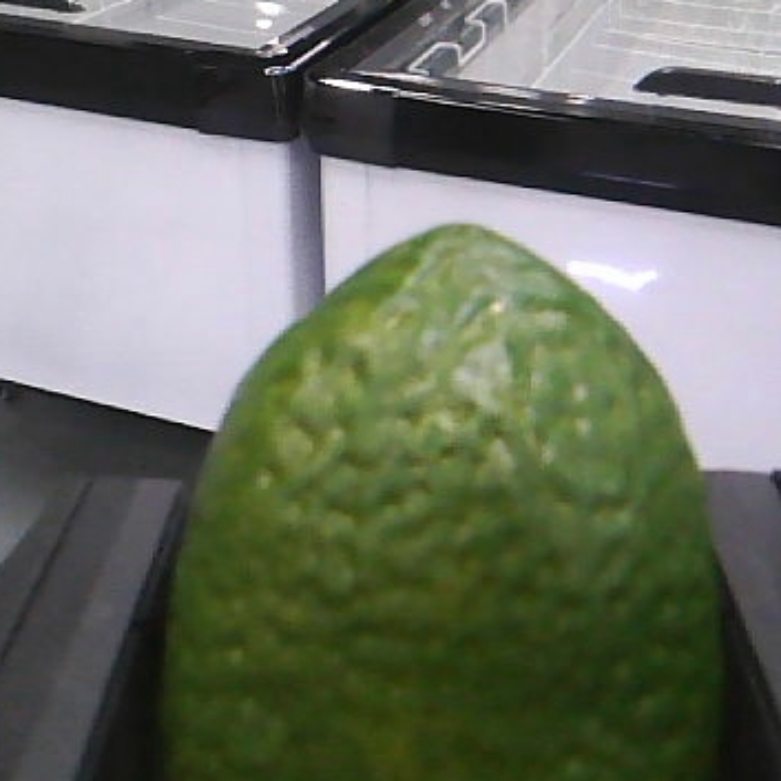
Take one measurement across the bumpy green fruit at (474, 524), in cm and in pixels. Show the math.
Physical size ≈ 4.9 cm
Endpoints: (186, 524), (709, 524)
Apparent size = 709 − 186 = 523 px
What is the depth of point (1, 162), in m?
1.30
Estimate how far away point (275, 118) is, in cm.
113.3
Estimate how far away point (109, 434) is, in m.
1.93
